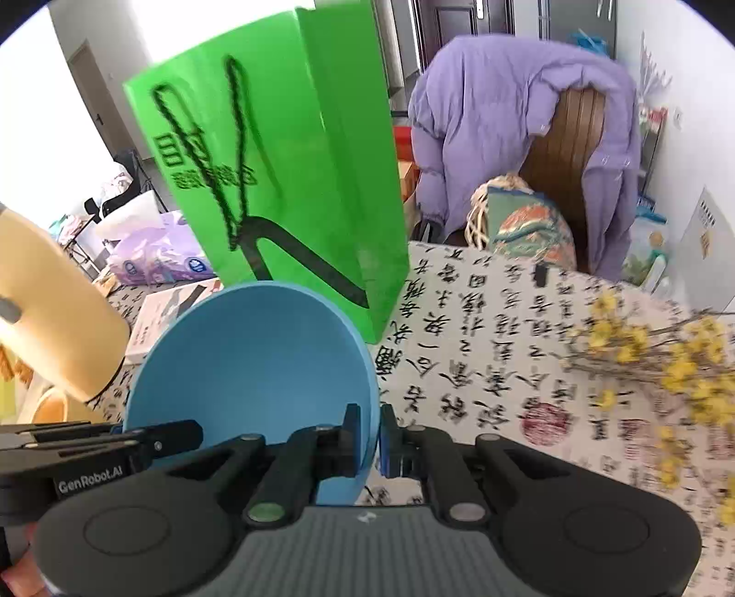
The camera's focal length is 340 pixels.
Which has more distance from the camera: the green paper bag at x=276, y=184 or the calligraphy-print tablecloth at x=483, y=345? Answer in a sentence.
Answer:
Comparing how far the calligraphy-print tablecloth at x=483, y=345 and the green paper bag at x=276, y=184 are from the camera, the farther is the calligraphy-print tablecloth.
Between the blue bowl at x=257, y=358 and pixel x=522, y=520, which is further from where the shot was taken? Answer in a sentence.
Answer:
Between pixel x=522, y=520 and the blue bowl at x=257, y=358, the greater distance from the camera belongs to the blue bowl at x=257, y=358.
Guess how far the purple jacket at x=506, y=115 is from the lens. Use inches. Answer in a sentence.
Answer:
The distance from the camera to the purple jacket at x=506, y=115 is 23.4 inches.
